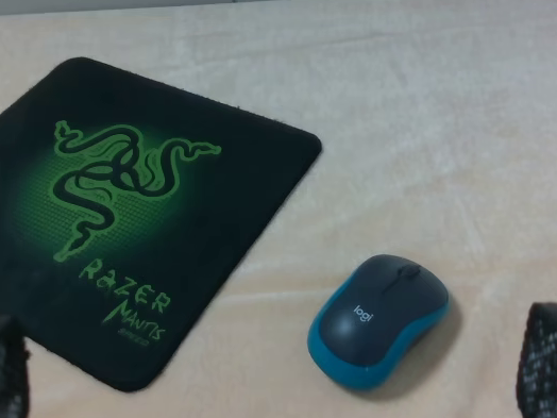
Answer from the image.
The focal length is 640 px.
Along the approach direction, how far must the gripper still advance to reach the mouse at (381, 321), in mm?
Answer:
212 millimetres
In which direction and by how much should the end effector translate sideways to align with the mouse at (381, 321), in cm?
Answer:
7.3 centimetres right
